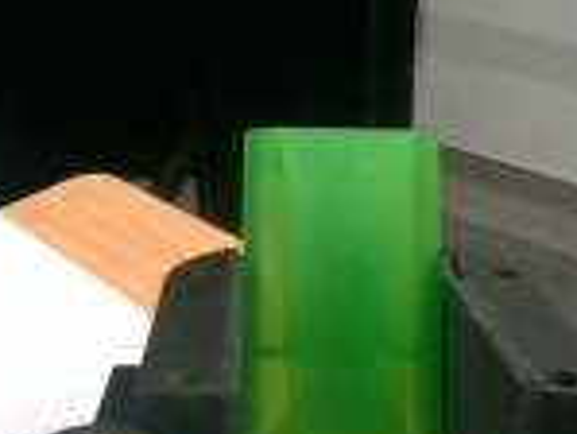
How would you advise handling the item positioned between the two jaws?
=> It should be held gently but securely by its two sides, without excessive squeezing.
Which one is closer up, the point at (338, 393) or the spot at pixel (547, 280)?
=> the point at (338, 393)
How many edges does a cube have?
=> Twelve edges.
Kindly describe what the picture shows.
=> The picture shows a smooth green object between two dark grey jaws, with a white and wood-grained surface to the left and a dark area in the background.
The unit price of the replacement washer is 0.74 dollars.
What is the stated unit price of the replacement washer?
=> The stated unit price of the replacement washer is 0.74 dollars.
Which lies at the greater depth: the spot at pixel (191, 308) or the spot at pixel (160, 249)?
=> the spot at pixel (160, 249)
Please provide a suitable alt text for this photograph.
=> A translucent green object stands between two dark grey gripper jaws, with a wood-grained surface behind.
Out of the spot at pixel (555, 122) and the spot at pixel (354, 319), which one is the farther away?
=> the spot at pixel (555, 122)
